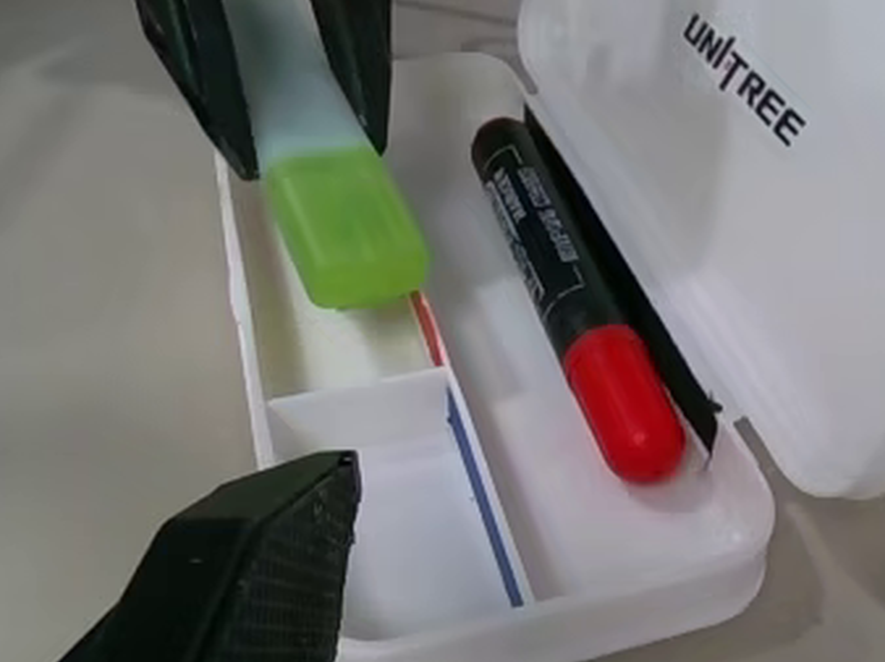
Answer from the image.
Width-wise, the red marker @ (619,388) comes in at 0.015m.
